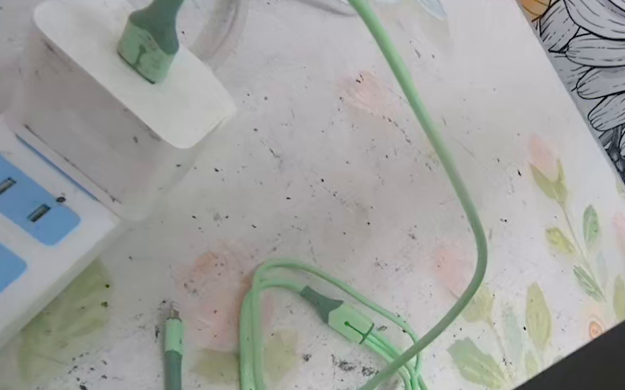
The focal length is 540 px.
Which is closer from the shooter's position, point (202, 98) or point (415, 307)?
point (202, 98)

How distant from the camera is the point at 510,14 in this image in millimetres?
556

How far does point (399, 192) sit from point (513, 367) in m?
0.14

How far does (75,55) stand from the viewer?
0.688 feet

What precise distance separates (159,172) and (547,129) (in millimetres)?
404

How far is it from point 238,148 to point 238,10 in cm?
7.9

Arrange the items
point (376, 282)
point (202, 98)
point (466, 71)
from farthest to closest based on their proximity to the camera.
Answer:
point (466, 71)
point (376, 282)
point (202, 98)

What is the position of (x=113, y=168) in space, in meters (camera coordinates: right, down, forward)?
(-0.068, -0.006, 0.234)

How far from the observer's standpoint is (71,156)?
0.796 ft

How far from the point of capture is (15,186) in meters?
0.24

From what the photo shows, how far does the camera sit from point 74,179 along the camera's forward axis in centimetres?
25.0

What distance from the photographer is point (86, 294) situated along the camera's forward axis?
259 mm

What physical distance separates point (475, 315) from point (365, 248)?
93mm

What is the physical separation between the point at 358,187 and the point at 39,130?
17.0 centimetres

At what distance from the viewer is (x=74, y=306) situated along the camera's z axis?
0.834 feet

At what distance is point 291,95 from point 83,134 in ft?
0.50

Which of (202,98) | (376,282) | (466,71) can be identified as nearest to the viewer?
(202,98)

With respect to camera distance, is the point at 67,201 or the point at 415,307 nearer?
the point at 67,201

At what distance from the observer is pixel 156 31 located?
202 millimetres

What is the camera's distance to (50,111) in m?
0.23

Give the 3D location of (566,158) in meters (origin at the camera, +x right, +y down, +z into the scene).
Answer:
(0.249, -0.039, 0.507)

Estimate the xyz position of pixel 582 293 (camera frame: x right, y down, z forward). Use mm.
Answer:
(234, 77, 433)

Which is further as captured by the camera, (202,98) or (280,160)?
(280,160)
